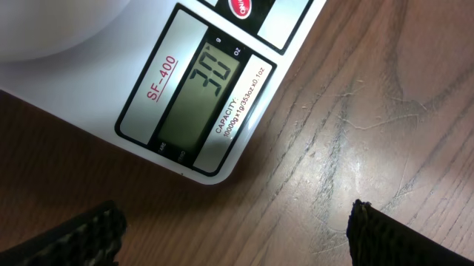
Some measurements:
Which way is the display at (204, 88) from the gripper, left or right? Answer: Going by the photo, left.
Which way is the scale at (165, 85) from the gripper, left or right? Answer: Going by the photo, left.
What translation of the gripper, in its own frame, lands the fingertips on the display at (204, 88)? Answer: You'd move 16 mm left, 40 mm up and 47 mm forward.
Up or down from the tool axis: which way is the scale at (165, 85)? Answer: In gripper coordinates, pointing straight at the scale at (165, 85) requires the gripper to move up.
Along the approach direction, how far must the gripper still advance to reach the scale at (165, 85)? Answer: Looks like 43 mm.
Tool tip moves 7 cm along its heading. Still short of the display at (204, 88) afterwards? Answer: No.
